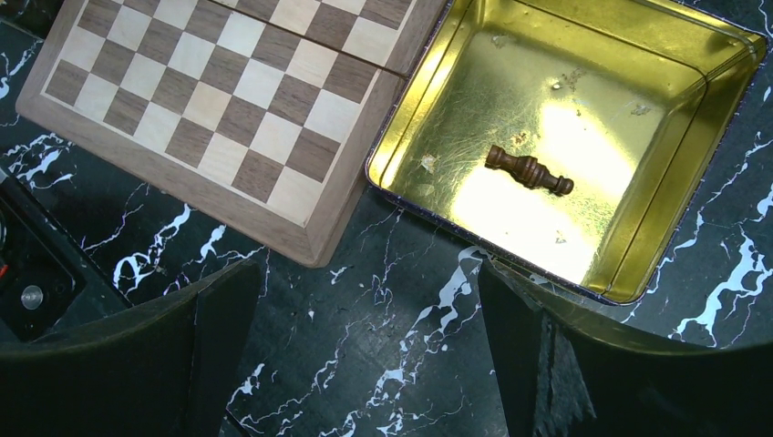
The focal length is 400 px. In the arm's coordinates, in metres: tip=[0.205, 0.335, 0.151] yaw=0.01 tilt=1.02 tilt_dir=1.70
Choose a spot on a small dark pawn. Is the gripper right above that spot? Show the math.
Small dark pawn: at (524, 168)
Where the gripper would land: (409, 272)
Error right in the image ≈ 0.078 m
Error up in the image ≈ 0.065 m
Image right, in the arm's axes = (cos(yaw), sin(yaw)) = (cos(0.01), sin(0.01)) = (1.000, 0.010)
Image up, in the arm's axes = (-sin(yaw), cos(yaw)) = (-0.010, 1.000)
Move = error right · image right + error up · image up = 0.078 · (1.000, 0.010) + 0.065 · (-0.010, 1.000) = (0.077, 0.066) m
Goal = tip + move = (0.205, 0.335) + (0.077, 0.066) = (0.282, 0.401) m
Distance to move = √(0.077² + 0.066²) = 0.101 m
Lined up (within 0.02 m)? 0.101 ≥ 0.02, so no
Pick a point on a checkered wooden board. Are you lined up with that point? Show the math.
Checkered wooden board: at (211, 86)
Where the gripper would land: (409, 272)
Error right in the image ≈ -0.142 m
Error up in the image ≈ 0.136 m
Image right, in the arm's axes = (cos(yaw), sin(yaw)) = (cos(0.01), sin(0.01)) = (1.000, 0.010)
Image up, in the arm's axes = (-sin(yaw), cos(yaw)) = (-0.010, 1.000)
Move = error right · image right + error up · image up = -0.142 · (1.000, 0.010) + 0.136 · (-0.010, 1.000) = (-0.143, 0.135) m
Goal = tip + move = (0.205, 0.335) + (-0.143, 0.135) = (0.062, 0.470) m
Distance to move = √((-0.143)² + 0.135²) = 0.197 m
Lined up (within 0.02 m)? 0.197 ≥ 0.02, so no
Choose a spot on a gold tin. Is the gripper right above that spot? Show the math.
Gold tin: at (597, 84)
Where the gripper would land: (409, 272)
Error right in the image ≈ 0.131 m
Error up in the image ≈ 0.126 m
Image right, in the arm's axes = (cos(yaw), sin(yaw)) = (cos(0.01), sin(0.01)) = (1.000, 0.010)
Image up, in the arm's axes = (-sin(yaw), cos(yaw)) = (-0.010, 1.000)
Move = error right · image right + error up · image up = 0.131 · (1.000, 0.010) + 0.126 · (-0.010, 1.000) = (0.130, 0.127) m
Goal = tip + move = (0.205, 0.335) + (0.130, 0.127) = (0.335, 0.462) m
Distance to move = √(0.130² + 0.127²) = 0.182 m
Lined up (within 0.02 m)? 0.182 ≥ 0.02, so no
